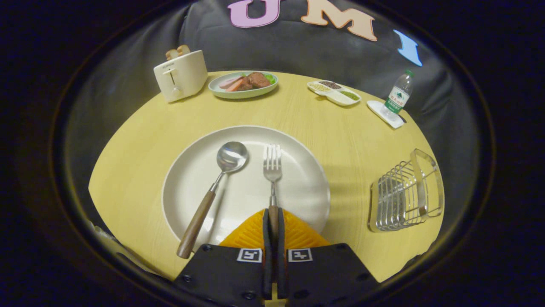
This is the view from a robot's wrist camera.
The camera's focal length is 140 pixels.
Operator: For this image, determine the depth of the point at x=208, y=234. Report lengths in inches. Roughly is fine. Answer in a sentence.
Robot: The camera sees the point at x=208, y=234 at a depth of 5in.
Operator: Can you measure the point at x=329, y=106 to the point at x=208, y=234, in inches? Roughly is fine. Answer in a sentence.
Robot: The estimated distance from the point at x=208, y=234 to the point at x=329, y=106 is 16in.
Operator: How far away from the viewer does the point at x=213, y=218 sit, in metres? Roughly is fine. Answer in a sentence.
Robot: Measured from the camera, the point at x=213, y=218 is 0.15m away.
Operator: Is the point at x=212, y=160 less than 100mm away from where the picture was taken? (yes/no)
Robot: no
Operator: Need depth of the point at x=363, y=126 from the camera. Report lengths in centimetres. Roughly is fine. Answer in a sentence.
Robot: Measured from the camera, the point at x=363, y=126 is 30cm away.
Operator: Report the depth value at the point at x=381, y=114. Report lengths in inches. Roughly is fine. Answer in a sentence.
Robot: The z-distance from the camera to the point at x=381, y=114 is 13in.
